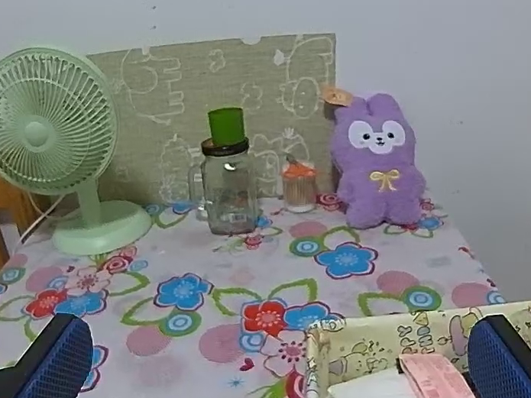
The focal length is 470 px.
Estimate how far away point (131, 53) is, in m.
0.76
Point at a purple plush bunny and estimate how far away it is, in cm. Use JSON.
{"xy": [382, 185], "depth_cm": 69.6}
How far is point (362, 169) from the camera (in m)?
0.71
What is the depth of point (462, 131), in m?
0.81
